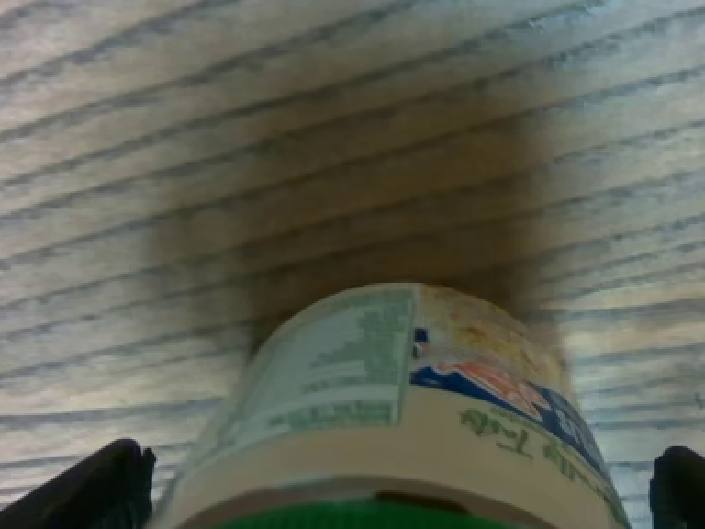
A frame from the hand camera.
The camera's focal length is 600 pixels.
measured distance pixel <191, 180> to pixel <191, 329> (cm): 3
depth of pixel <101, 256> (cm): 12
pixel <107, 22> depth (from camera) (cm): 11
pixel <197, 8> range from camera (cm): 10
